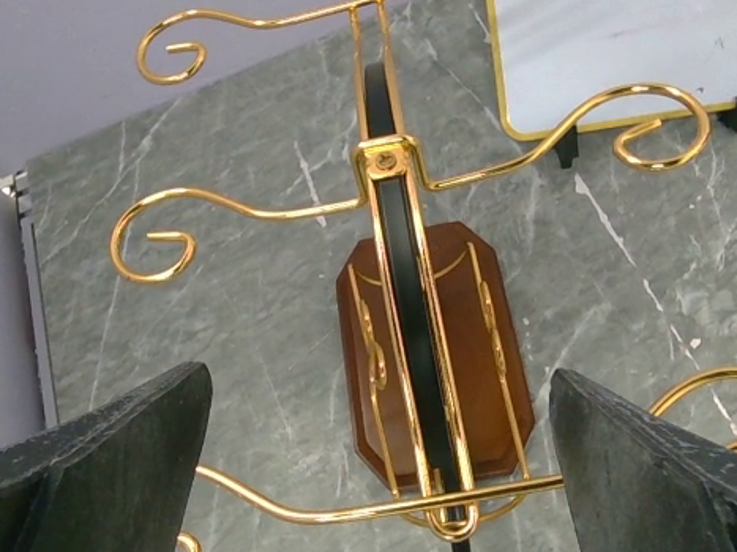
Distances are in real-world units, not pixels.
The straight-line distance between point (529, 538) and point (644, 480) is 14.7 inches.
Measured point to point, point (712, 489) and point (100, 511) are 3.5 inches apart.
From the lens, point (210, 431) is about 19.9 inches away.
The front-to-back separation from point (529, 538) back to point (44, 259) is 7.2 inches.
